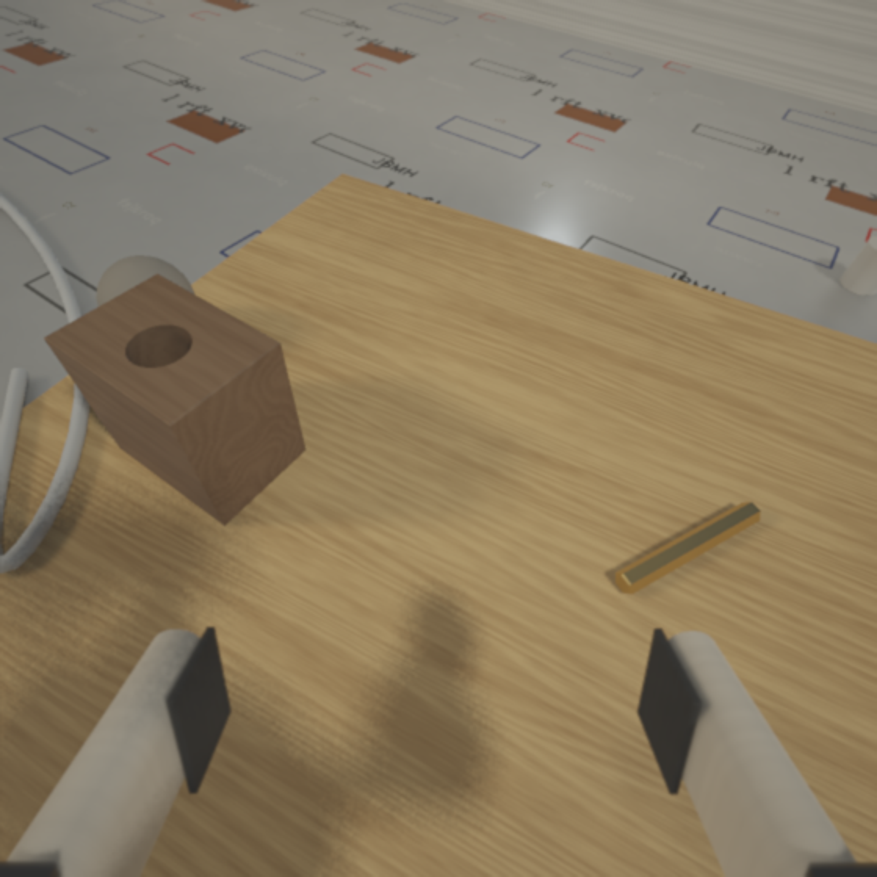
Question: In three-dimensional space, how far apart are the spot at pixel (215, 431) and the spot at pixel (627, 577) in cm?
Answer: 15

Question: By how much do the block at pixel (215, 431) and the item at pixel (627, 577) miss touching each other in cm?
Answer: 13

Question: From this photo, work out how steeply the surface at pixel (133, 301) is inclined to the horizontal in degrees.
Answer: 0

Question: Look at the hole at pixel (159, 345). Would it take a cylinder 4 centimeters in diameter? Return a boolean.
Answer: false

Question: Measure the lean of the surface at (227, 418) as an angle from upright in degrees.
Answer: 0

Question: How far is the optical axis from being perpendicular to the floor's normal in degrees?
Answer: 52

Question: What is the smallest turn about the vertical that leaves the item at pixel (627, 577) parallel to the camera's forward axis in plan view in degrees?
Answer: 58

